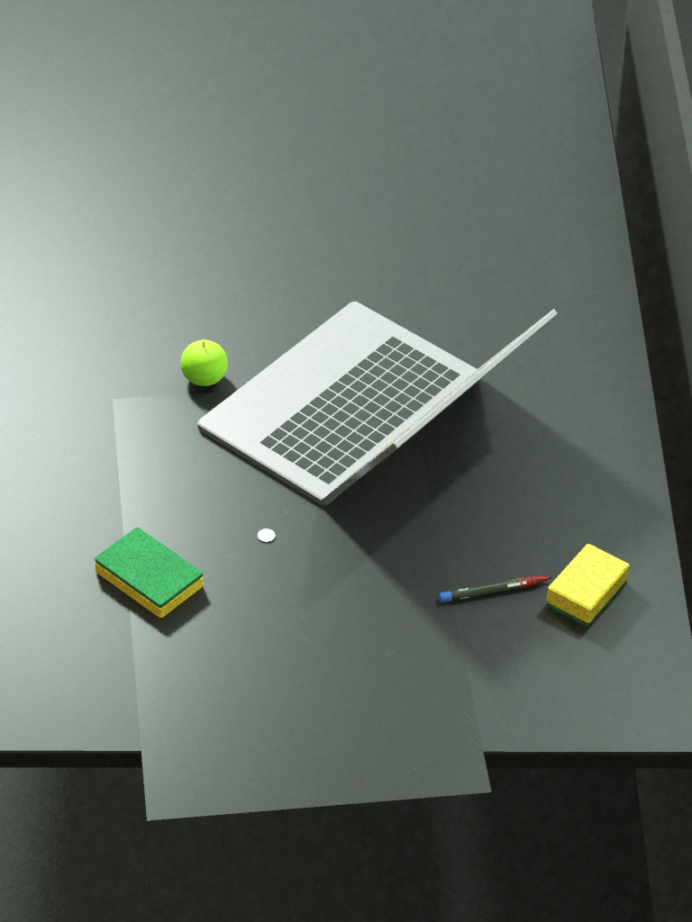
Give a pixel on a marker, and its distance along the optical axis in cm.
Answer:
[491, 588], 290.0 cm

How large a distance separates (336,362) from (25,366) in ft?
1.309

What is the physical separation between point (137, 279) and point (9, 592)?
581 millimetres

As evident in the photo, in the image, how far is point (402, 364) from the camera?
317.1 centimetres

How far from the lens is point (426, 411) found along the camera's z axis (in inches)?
122.49

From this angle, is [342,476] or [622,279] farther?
[622,279]

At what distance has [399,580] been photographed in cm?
291.9

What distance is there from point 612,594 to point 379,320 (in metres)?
0.548

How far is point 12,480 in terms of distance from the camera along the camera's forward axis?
302.2 cm

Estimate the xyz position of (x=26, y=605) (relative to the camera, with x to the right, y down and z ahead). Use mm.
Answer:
(-372, 168, 2876)

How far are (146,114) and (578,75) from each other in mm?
644

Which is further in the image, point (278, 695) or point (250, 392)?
point (250, 392)

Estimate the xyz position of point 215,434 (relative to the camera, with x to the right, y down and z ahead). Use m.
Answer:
(-0.162, -0.033, 3.072)

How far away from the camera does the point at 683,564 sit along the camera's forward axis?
3.350 metres

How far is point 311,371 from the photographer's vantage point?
10.362ft

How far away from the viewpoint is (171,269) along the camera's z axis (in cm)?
331.4

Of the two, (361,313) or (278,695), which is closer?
(278,695)

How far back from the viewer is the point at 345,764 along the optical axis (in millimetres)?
2720
